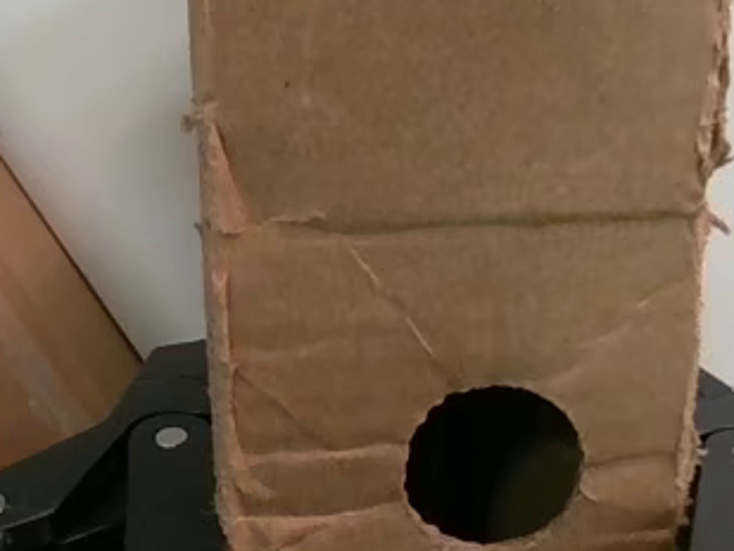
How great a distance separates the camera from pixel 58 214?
30.0 centimetres

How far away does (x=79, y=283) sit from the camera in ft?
0.989

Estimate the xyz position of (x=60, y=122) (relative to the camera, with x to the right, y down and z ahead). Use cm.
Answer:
(-8.8, -4.4, 29.2)

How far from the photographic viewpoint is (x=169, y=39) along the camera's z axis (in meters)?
0.289

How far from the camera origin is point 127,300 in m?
0.310

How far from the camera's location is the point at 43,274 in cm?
28.0

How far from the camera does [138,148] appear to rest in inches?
11.69

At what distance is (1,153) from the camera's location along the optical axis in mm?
293

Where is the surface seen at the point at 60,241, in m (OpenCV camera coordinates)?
(-0.092, -0.010, 0.303)

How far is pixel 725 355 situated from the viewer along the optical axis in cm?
34.1

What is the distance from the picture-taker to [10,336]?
0.791 feet

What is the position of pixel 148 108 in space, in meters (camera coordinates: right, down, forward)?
(-0.063, -0.048, 0.294)
